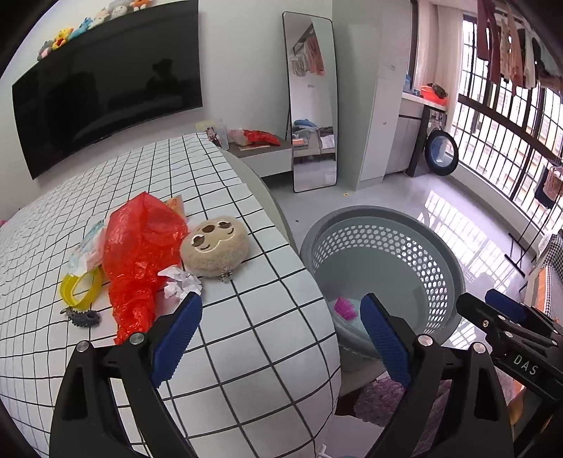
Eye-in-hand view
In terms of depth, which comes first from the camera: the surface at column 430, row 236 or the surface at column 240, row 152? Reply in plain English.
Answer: Between the surface at column 430, row 236 and the surface at column 240, row 152, the one that comes first in depth is the surface at column 430, row 236.
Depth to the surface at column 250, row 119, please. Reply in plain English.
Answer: Looking through the camera, the surface at column 250, row 119 is about 1.40 m away.
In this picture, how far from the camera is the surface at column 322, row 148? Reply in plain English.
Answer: The camera sees the surface at column 322, row 148 at a depth of 1.61 m.
